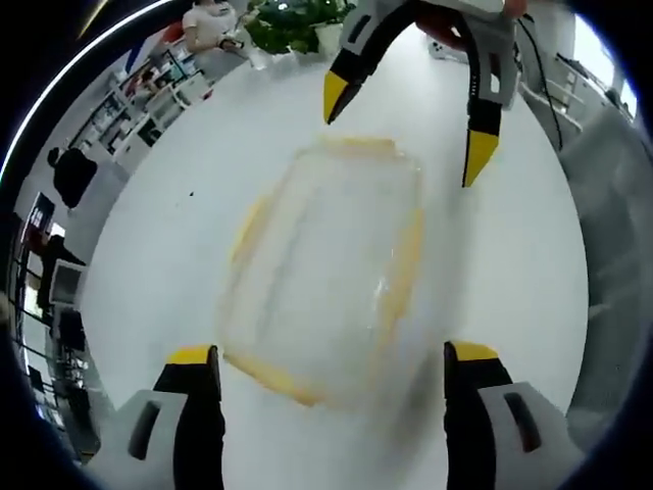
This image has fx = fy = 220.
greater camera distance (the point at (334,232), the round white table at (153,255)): The round white table at (153,255)
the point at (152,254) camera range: 281mm
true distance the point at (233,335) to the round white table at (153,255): 235mm
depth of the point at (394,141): 247mm
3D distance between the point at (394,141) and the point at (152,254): 419mm
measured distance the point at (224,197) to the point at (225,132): 213mm
